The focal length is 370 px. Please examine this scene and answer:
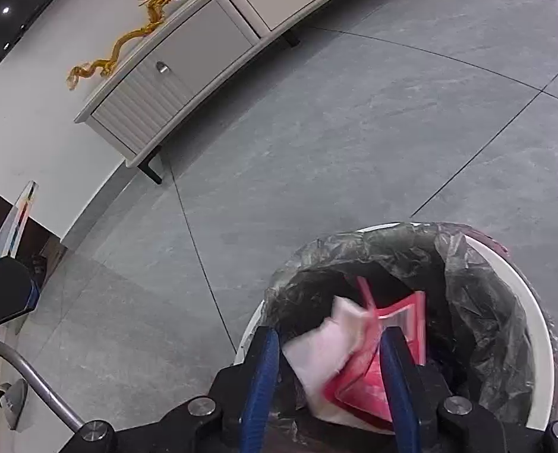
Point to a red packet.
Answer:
(368, 384)

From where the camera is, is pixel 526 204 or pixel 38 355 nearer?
pixel 526 204

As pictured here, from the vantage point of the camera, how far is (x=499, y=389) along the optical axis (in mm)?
174

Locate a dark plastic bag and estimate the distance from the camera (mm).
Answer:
[484,295], 200 mm

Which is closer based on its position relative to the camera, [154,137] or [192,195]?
[192,195]

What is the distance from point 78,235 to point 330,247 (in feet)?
5.457

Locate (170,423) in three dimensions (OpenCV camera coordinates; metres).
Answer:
(-0.027, 0.046, 0.075)

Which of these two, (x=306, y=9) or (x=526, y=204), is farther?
(x=306, y=9)

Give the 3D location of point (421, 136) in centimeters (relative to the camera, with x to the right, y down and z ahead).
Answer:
(28.5, -18.7, 69.1)

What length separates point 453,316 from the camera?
227mm

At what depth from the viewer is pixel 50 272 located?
174.2 centimetres

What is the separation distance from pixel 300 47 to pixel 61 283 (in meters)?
1.489

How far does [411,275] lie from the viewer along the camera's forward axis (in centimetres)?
24.3

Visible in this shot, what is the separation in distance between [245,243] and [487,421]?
2.529ft

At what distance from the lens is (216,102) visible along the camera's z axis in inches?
56.36

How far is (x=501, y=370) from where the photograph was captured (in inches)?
7.09

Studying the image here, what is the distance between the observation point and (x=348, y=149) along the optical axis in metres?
0.797

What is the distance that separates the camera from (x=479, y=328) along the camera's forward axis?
0.202 meters

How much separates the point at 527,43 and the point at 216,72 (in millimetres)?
968
